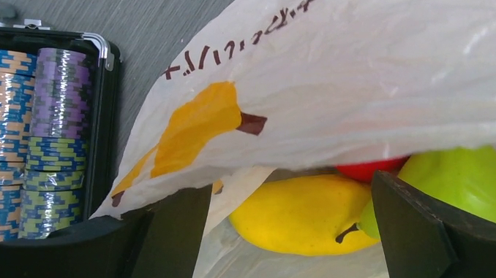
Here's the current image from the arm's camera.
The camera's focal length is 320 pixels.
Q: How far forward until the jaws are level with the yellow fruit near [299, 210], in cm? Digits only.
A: 1.9
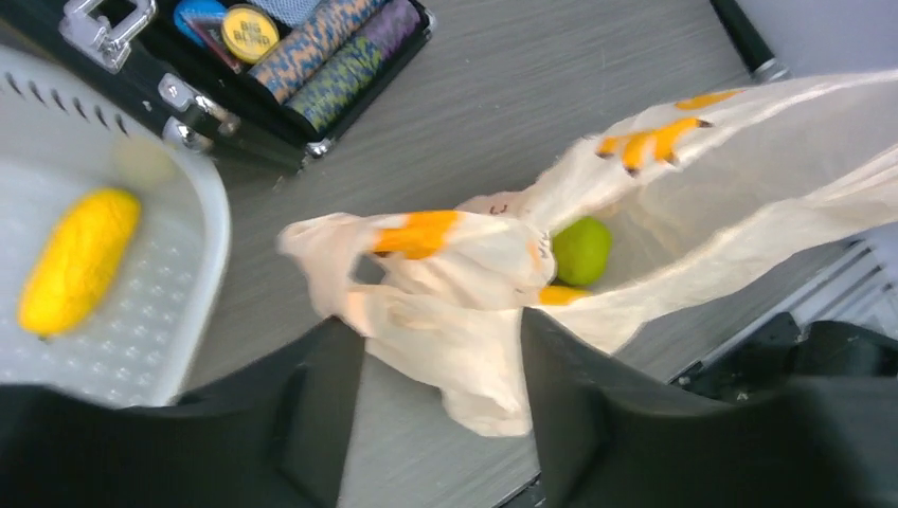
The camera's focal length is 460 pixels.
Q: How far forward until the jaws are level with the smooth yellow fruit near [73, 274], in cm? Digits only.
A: 12.5
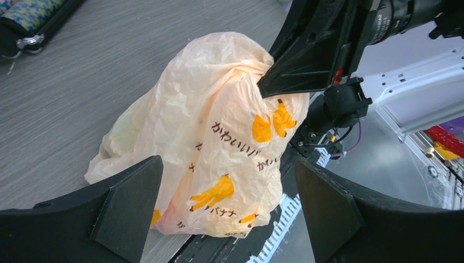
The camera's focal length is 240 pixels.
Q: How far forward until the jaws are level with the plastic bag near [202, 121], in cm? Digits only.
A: 7.4
